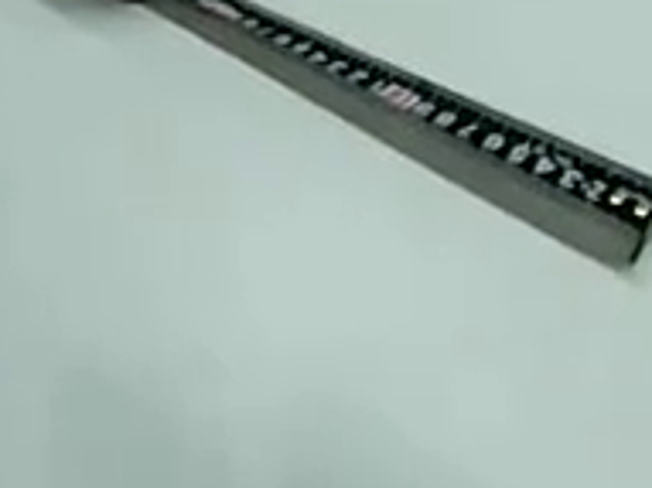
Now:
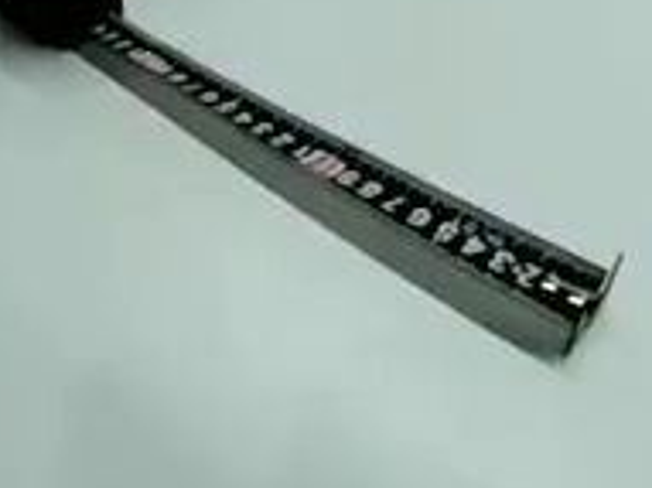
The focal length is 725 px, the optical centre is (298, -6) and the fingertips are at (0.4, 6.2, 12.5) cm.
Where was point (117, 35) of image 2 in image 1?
out of view
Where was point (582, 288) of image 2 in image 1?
[646, 199]
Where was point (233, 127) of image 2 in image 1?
[308, 66]
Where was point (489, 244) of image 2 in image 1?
[558, 164]
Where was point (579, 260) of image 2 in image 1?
[641, 175]
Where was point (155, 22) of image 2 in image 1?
out of view
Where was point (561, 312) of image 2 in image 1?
[629, 222]
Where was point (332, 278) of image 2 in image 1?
[402, 204]
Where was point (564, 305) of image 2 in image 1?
[631, 216]
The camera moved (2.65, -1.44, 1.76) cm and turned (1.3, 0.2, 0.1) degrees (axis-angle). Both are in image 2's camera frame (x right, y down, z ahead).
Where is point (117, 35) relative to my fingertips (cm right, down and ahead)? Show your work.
In image 1: out of view, so can't triangulate
Depth: about 32.8 cm
Right of the camera = (x - centre x) * depth / focal length = (117 - 298) * 32.8 / 725 = -8.2 cm
Down from the camera = (y - centre y) * depth / focal length = (35 - (-6)) * 32.8 / 725 = 1.9 cm
Offset = (right, down, depth) - fingertips = (-8.2, 1.9, 32.8) - (0.4, 6.2, 12.5) = (-8.6, -4.3, 20.3) cm
If I closed now, would that point be between the fingertips? no
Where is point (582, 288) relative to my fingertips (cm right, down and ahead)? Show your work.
In image 1: (646, 199)
Lens distortion: too large to triangulate
Depth: about 18.1 cm
Right of the camera: about 8.0 cm
Down from the camera: about 8.3 cm
Offset = (right, down, depth) - fingertips = (8.0, 8.3, 18.1) - (0.4, 6.2, 12.5) = (7.6, 2.1, 5.6) cm
If I closed now, would that point be between the fingertips? no
